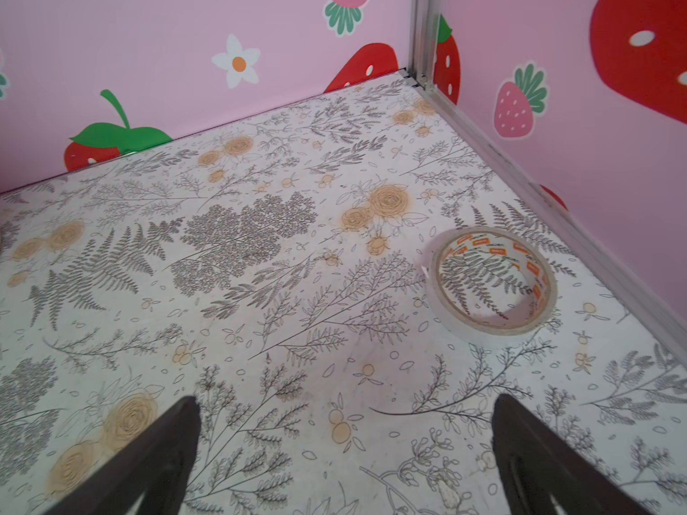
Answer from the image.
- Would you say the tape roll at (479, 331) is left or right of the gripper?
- right
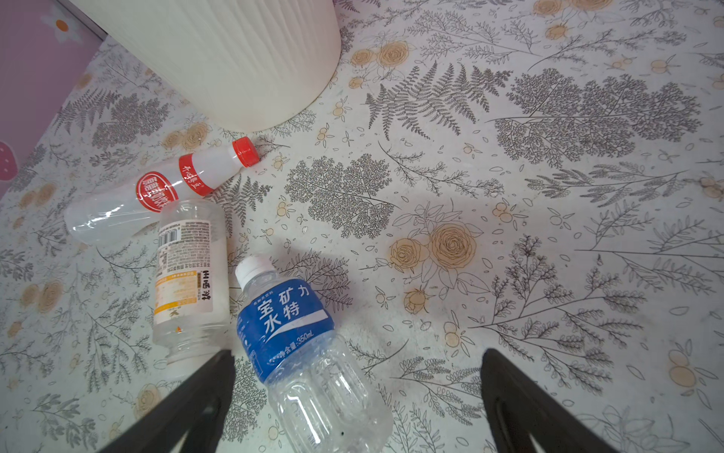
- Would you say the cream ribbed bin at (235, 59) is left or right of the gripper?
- left
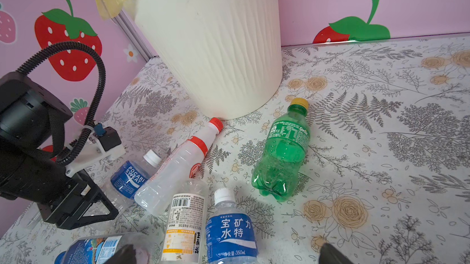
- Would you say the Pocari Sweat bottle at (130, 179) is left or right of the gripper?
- left
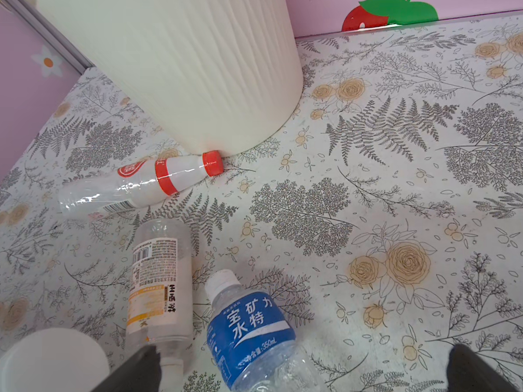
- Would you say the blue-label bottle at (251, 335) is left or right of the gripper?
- left
